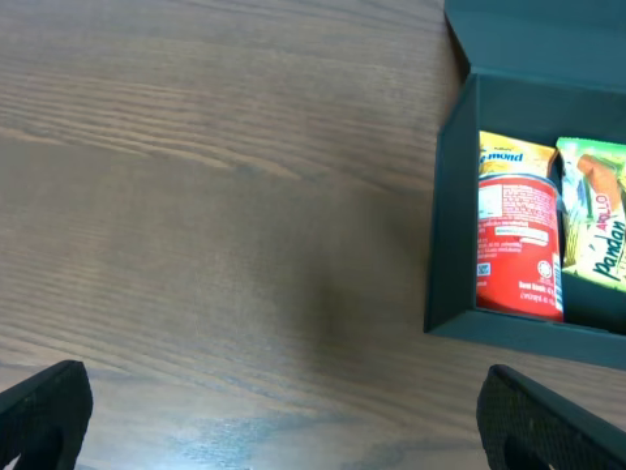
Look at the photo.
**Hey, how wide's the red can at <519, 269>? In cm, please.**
~5.1 cm

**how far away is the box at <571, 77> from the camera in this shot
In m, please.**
~0.307 m

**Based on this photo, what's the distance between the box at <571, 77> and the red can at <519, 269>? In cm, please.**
~15.9 cm

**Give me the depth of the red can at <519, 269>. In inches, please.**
~10.2 in

